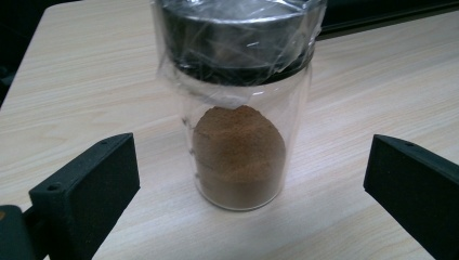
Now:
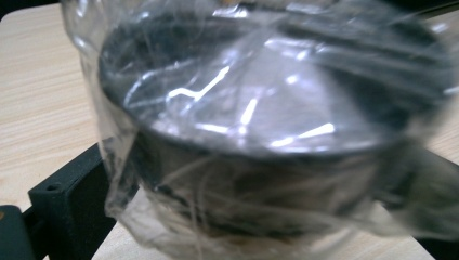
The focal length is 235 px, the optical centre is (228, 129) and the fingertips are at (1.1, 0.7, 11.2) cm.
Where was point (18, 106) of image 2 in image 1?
[63, 76]
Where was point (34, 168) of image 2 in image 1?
[78, 118]
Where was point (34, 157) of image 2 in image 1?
[77, 111]
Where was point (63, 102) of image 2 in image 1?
[97, 74]
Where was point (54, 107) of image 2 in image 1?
[90, 78]
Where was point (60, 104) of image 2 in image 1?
[95, 76]
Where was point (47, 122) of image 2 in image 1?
[85, 89]
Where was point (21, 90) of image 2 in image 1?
[64, 65]
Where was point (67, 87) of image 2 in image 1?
[100, 63]
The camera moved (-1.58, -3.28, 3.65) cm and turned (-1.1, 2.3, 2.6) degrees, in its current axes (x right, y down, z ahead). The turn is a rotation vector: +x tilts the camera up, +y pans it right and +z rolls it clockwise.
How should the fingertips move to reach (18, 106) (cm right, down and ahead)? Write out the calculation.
In image 1: (63, 76)
Lens distortion: small
With the camera's turn undone = (63, 76) rotated by (1.1, -2.3, -2.6) degrees = (45, 78)
Parallax in y = 78 - 106 = -28 px
Pixels from centre = 78 - 129 = -51 px
Depth = (focal length * move down - pixels from centre * move ahead) / parallax = (235 * (-3.28) - (-51) * 3.65) / (-28) = (-770.8 - (-186.15)) / (-28) = -584.65 / (-28) = 20.9 cm
Right of the camera = (x - centre x) * depth / focal length = (18 - 228) * 20.9 / 235 = -18.7 cm
Down from the camera = (y - centre y) * depth / focal length = (106 - 129) * 20.9 / 235 = -2.0 cm
Offset = (right, down, depth) - fingertips = (-18.7, -2.0, 20.9) - (1.1, 0.7, 11.2) = (-19.8, -2.7, 9.7) cm
Is that point where the fingertips would close? no
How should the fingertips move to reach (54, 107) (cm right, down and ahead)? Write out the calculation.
In image 1: (90, 78)
Lens distortion: small
With the camera's turn undone = (90, 78) rotated by (1.1, -2.3, -2.6) degrees = (74, 79)
Parallax in y = 79 - 107 = -28 px
Pixels from centre = 79 - 129 = -50 px
Depth = (focal length * move down - pixels from centre * move ahead) / parallax = (235 * (-3.28) - (-50) * 3.65) / (-28) = (-770.8 - (-182.5)) / (-28) = -588.3 / (-28) = 21.0 cm
Right of the camera ≈ -15.7 cm
Down from the camera ≈ -2.0 cm
Offset = (right, down, depth) - fingertips = (-15.7, -2.0, 21.0) - (1.1, 0.7, 11.2) = (-16.8, -2.7, 9.8) cm
Is that point where the fingertips would close? no
